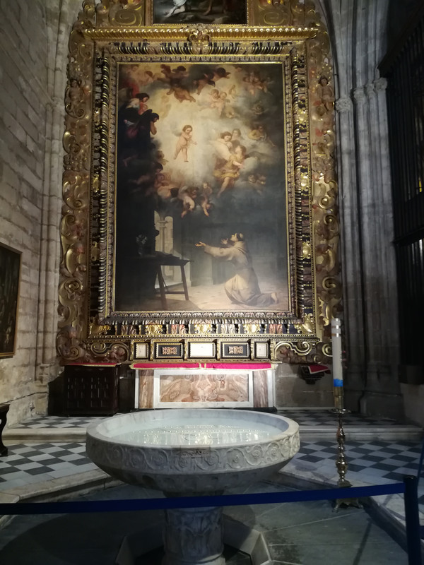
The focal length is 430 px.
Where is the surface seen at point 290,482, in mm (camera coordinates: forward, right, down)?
(4125, 754, 1928)

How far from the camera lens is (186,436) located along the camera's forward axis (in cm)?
296

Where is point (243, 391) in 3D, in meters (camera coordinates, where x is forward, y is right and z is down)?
(7.25, 0.53, 1.85)

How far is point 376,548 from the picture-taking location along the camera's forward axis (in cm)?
278

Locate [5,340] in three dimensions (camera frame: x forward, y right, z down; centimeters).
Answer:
(643, -311, 87)

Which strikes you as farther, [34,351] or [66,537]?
[34,351]

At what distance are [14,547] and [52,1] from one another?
9428mm

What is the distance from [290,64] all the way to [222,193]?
122 inches

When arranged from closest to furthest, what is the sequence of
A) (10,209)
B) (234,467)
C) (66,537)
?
(234,467), (66,537), (10,209)

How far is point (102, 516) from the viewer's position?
3.40 meters

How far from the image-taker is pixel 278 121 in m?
8.61

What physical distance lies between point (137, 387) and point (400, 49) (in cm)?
721

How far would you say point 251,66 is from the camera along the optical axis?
8.79 metres

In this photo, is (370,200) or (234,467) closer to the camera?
(234,467)

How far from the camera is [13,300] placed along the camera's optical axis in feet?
22.0

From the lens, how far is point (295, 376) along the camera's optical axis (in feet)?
25.9

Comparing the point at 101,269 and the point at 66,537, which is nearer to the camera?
the point at 66,537

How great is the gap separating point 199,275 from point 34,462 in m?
4.36

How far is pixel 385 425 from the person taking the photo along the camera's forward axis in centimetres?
617

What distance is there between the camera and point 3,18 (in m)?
6.74

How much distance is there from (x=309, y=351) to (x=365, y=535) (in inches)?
198

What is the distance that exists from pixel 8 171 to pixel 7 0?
2.83 m

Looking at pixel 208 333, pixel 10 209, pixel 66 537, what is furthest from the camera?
pixel 208 333
